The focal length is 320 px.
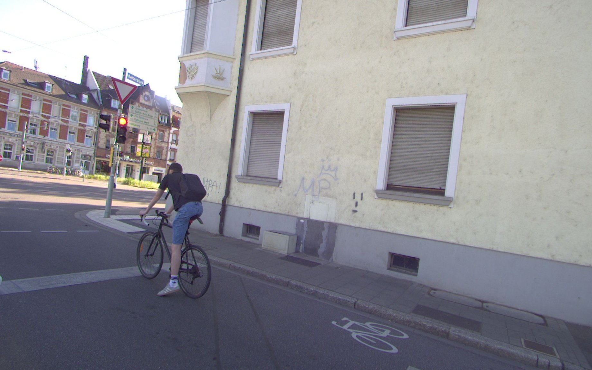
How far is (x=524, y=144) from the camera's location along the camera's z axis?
18.2 ft

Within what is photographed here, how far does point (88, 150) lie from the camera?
2129 inches

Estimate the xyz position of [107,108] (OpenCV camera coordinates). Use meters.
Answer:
(-32.84, -12.72, 56.20)

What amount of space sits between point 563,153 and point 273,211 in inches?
234

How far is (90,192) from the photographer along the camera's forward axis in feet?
63.1

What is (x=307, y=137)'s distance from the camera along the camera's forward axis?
783 centimetres

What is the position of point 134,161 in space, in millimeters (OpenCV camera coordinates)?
(-29660, -4191, 59096)

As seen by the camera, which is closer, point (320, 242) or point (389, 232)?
point (389, 232)

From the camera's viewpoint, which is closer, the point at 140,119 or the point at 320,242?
the point at 320,242

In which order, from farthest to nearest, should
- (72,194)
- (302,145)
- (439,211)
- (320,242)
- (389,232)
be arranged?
1. (72,194)
2. (302,145)
3. (320,242)
4. (389,232)
5. (439,211)

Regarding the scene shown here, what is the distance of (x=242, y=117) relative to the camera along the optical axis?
8.98m

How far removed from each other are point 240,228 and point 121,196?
14203mm

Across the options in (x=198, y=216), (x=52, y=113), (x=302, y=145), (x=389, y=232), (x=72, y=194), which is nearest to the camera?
(x=198, y=216)

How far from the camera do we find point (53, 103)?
4985cm

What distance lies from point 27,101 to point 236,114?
54170 millimetres

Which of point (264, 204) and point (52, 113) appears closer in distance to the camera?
point (264, 204)

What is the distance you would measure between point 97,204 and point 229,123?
8520 mm

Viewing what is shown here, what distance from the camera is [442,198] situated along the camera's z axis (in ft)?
19.7

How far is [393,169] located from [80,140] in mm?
60095

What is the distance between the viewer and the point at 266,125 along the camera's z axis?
28.7ft

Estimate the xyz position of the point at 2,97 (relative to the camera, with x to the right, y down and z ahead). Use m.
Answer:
(-40.46, -11.64, 44.78)

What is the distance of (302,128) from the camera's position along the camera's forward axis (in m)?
7.93

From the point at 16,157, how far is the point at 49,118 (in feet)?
23.7
